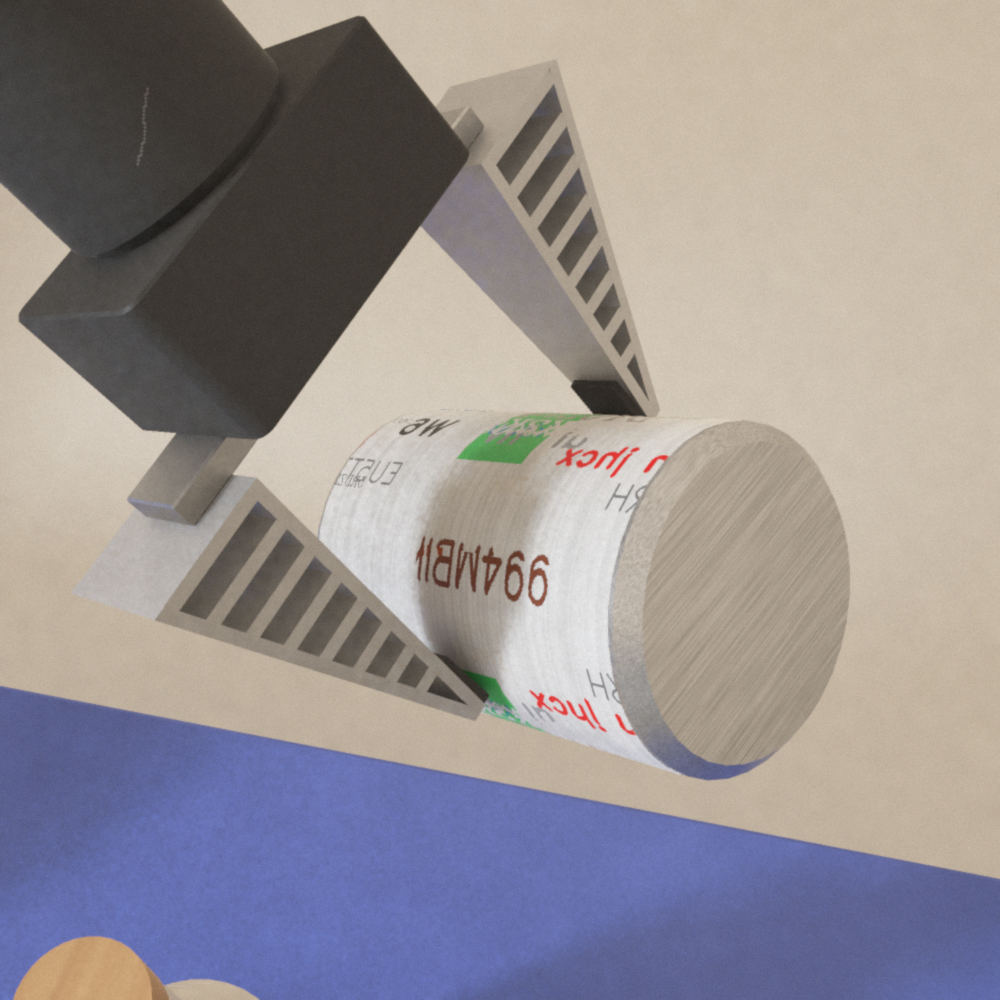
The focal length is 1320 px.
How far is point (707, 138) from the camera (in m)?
2.094
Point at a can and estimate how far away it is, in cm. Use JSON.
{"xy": [608, 573], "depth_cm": 24.8}
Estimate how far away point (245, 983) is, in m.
0.506
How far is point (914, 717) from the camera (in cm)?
152.1
